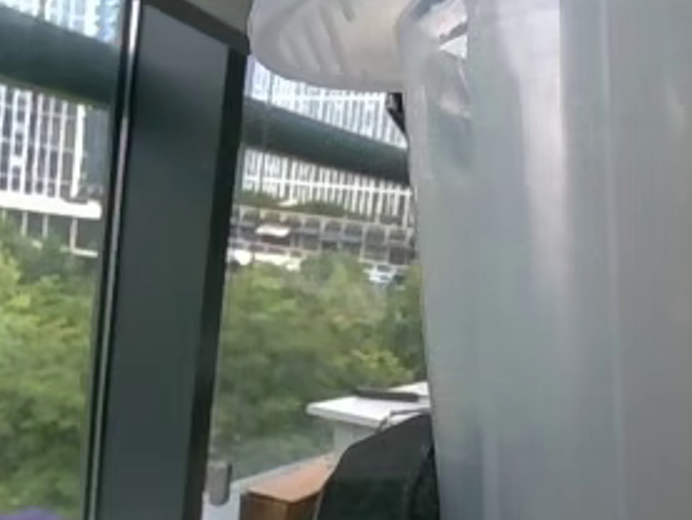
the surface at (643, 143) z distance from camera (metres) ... 0.073
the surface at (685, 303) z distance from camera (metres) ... 0.072
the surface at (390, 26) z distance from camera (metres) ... 0.091
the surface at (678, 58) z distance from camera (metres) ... 0.073
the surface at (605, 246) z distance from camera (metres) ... 0.073
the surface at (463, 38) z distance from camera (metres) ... 0.082
